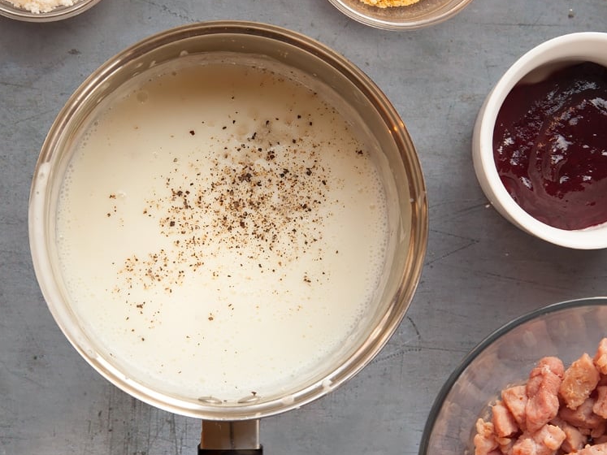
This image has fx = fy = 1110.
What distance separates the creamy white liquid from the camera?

about 19.0 inches

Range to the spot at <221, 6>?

about 20.6 inches

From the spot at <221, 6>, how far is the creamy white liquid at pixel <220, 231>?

about 4.5 inches

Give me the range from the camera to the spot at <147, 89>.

about 19.1 inches

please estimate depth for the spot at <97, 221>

about 18.9 inches

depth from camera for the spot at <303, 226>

about 19.0 inches

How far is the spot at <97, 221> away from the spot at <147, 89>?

about 2.4 inches

